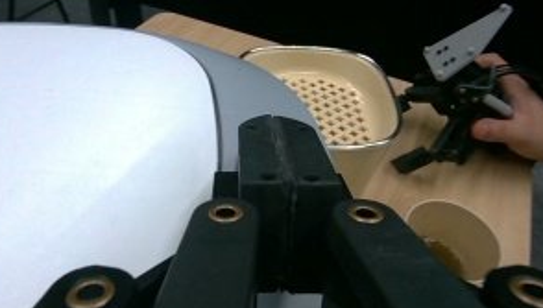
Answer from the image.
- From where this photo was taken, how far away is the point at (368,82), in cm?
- 38.3 cm
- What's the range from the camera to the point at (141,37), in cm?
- 15.7 cm
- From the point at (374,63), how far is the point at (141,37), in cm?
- 27.1 cm
